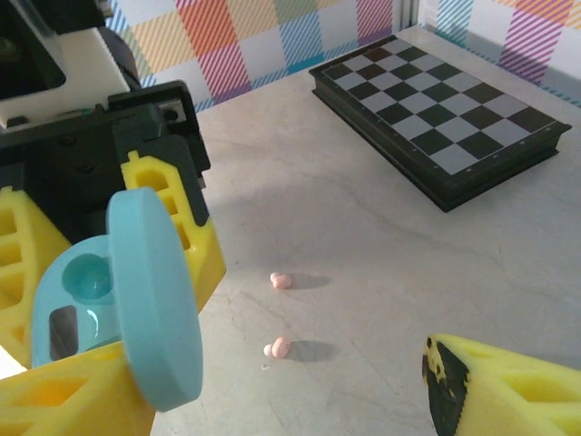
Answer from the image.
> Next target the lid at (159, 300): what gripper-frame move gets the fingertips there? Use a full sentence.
Relative to the jaws and in their own frame, the lid at (159, 300) is 3.0 cm left, 2.1 cm up and 0.4 cm back.
